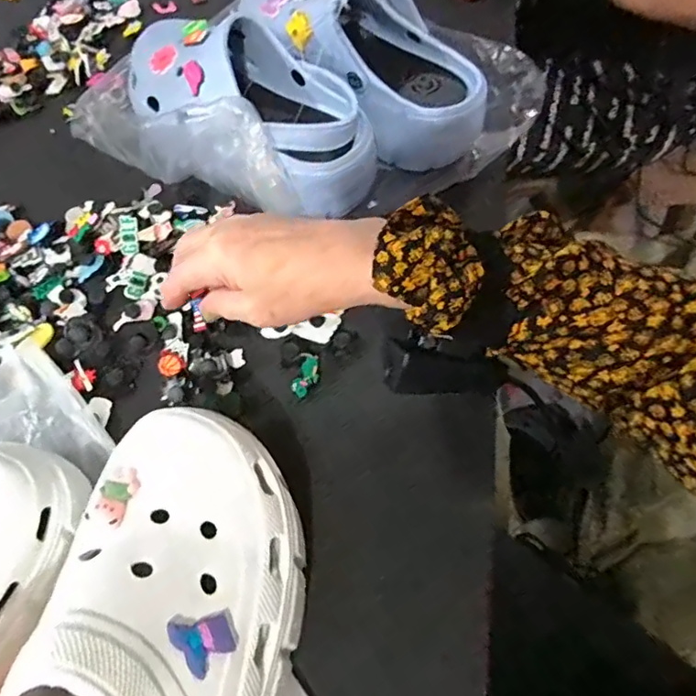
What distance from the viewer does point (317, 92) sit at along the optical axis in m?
0.423

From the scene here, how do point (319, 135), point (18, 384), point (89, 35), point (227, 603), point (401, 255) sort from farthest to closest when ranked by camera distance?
point (89, 35)
point (319, 135)
point (18, 384)
point (401, 255)
point (227, 603)

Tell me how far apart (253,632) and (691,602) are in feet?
2.196

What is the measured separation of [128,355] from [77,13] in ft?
1.432

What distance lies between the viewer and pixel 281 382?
1.234 feet

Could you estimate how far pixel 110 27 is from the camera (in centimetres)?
55.7

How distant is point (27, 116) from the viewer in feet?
1.615

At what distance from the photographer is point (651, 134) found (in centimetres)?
82.5

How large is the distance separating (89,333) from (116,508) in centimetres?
17.5

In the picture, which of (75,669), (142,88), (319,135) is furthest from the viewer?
(142,88)

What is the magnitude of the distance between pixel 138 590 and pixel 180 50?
393 millimetres

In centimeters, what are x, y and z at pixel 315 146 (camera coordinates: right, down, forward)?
(-2.5, -15.0, 39.0)

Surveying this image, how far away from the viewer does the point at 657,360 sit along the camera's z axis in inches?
11.55

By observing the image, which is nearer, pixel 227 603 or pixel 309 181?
pixel 227 603

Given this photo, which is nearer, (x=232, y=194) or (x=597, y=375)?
(x=597, y=375)

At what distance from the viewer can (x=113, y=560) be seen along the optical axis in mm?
230

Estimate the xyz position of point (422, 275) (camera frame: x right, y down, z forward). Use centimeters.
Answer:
(3.8, -3.9, 28.9)

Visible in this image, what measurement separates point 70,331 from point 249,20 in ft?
0.904

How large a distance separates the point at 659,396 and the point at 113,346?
0.340 meters

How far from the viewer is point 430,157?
0.459 m

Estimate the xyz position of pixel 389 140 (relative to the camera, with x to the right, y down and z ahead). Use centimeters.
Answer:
(3.4, -17.7, 45.4)

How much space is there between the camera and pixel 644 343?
0.957 feet

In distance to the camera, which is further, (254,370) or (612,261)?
(254,370)
